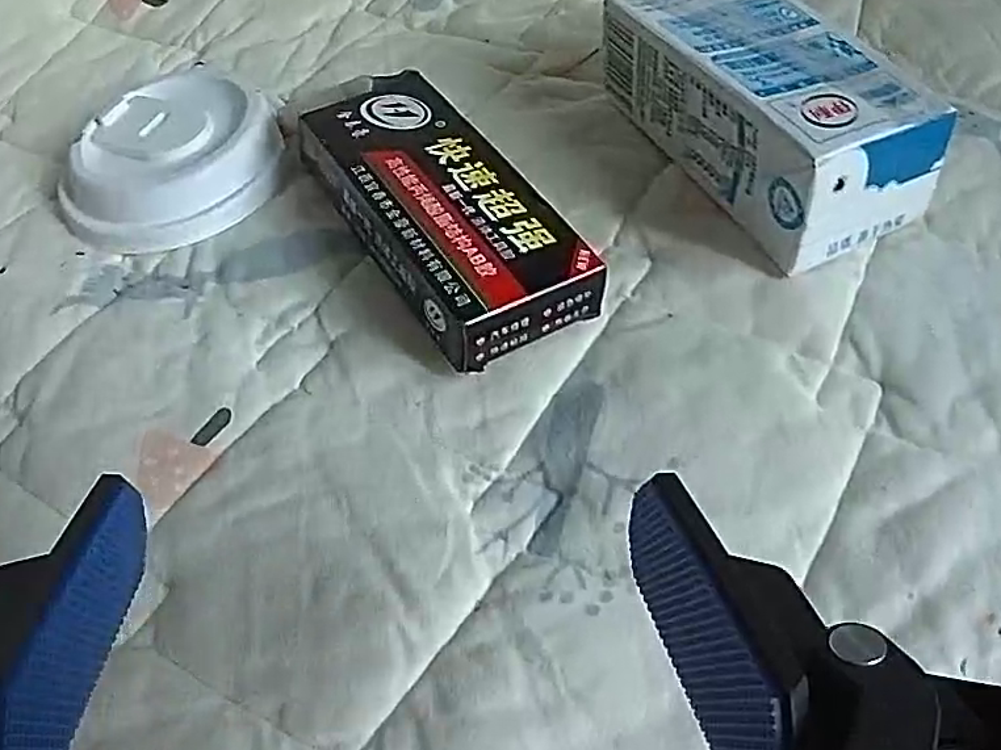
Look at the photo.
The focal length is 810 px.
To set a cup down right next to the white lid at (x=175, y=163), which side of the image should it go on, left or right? left
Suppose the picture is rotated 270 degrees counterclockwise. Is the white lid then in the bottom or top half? top
